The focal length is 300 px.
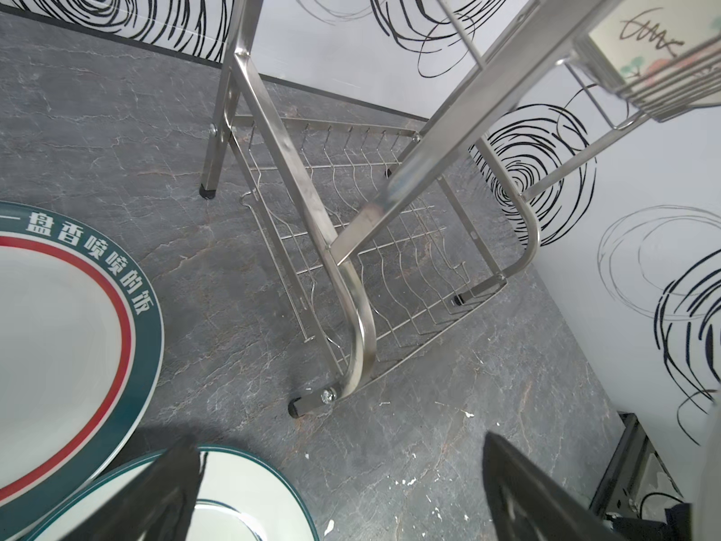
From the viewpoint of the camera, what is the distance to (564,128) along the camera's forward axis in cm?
68.7

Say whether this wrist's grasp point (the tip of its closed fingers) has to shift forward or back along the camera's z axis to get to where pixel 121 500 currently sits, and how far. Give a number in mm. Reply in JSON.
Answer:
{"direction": "back", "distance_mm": 32}

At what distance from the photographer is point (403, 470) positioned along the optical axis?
31.0 centimetres

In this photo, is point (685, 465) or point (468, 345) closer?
point (468, 345)

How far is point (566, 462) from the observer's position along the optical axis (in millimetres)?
465

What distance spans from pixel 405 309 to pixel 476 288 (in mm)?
122

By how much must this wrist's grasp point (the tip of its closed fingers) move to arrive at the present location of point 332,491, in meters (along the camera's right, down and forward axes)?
(-0.019, 0.130, 0.171)

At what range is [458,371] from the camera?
41.8cm

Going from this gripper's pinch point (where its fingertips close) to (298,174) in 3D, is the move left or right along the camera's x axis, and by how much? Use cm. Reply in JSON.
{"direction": "left", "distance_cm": 3.3}

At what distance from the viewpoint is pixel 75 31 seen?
1.026 feet

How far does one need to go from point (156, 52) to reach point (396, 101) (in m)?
0.465

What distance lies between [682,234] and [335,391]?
2.331 ft

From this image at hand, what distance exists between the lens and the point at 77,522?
0.157 metres

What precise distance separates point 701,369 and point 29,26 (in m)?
1.062

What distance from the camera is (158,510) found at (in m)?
0.068

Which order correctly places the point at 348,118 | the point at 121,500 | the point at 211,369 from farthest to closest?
the point at 348,118 → the point at 211,369 → the point at 121,500

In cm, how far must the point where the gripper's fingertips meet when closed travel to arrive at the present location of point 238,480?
17.5

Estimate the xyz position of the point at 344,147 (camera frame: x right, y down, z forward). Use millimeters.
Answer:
(-28, -184, 488)

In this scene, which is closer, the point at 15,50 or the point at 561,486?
the point at 15,50

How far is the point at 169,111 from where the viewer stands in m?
0.335

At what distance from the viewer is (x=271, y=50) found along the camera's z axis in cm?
46.9

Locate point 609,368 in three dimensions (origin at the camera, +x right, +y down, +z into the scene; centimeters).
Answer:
(52.5, 19.4, 67.0)

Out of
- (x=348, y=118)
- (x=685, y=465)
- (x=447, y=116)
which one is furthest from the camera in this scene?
(x=685, y=465)

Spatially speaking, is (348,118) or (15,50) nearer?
(15,50)

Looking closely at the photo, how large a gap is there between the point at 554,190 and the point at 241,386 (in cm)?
75.6

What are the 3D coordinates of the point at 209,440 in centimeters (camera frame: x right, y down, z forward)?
(-11.9, 12.5, 22.9)

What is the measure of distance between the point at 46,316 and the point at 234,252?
148mm
